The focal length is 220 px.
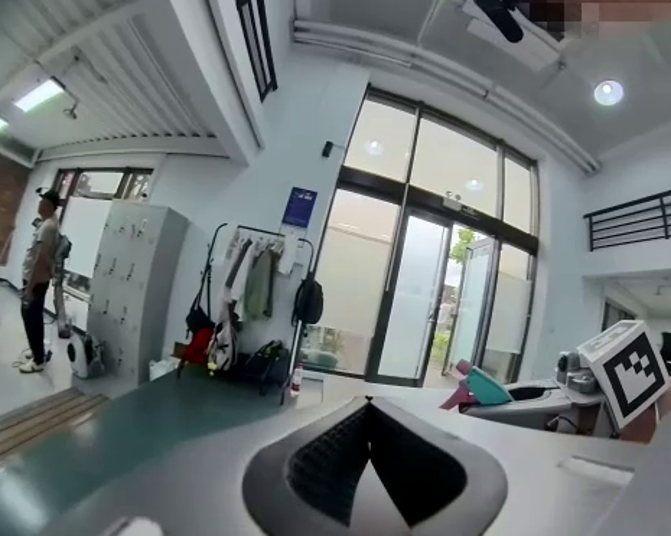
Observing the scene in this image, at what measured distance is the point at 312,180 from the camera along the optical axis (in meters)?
2.389

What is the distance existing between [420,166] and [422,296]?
180.7 centimetres

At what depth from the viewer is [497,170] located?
290.7 cm

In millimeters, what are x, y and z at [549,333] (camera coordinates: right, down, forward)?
(3250, 940, 2307)

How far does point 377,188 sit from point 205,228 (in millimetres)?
2044

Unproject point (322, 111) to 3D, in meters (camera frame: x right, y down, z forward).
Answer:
(-0.211, -1.975, 2.514)

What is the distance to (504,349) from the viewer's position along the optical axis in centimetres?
252.3

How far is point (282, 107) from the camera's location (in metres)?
2.482

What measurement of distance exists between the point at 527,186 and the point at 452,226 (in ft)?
6.712

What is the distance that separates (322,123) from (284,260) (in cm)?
179.2

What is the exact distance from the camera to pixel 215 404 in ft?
4.607

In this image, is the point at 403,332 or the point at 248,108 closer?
the point at 248,108

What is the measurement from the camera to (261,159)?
93.85 inches

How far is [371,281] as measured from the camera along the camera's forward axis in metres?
2.599

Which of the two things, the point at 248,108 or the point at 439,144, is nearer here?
the point at 248,108

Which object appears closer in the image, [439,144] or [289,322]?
[289,322]

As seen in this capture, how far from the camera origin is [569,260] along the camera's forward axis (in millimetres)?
2471

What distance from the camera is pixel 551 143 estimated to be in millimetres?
2586

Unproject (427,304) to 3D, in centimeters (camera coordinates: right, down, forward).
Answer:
(117.8, 46.2, 260.2)

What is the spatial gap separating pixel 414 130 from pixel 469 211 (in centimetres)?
143.7

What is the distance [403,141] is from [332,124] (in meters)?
1.042
